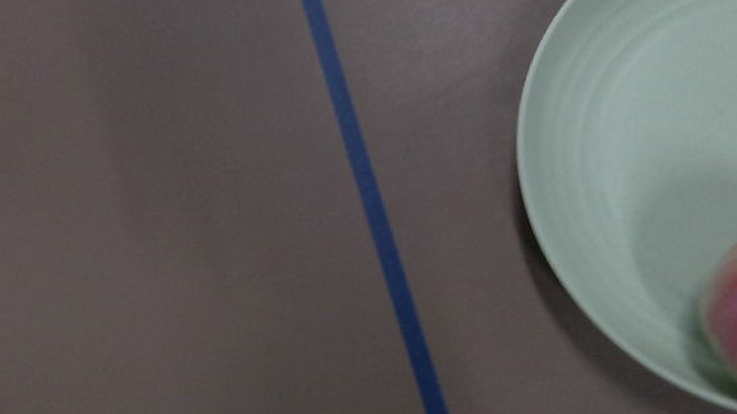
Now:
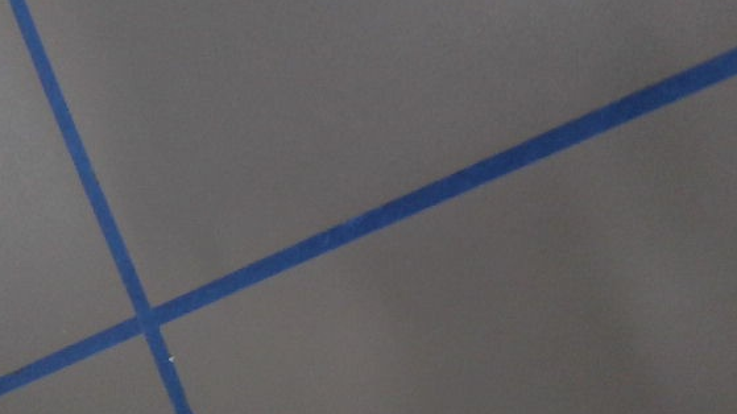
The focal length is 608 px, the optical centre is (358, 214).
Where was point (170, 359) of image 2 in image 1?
out of view
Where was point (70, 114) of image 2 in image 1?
out of view
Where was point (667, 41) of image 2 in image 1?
out of view
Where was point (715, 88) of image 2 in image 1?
out of view
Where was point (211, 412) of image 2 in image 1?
out of view
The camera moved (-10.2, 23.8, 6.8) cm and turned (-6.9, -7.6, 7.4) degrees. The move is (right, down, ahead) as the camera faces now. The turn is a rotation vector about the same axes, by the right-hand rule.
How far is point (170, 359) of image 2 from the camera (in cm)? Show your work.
Same point in image 1: out of view, so can't triangulate
Depth by eye ≈ 31.5 cm
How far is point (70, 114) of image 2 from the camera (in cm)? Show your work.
Same point in image 1: out of view, so can't triangulate
Depth by eye ≈ 32.9 cm
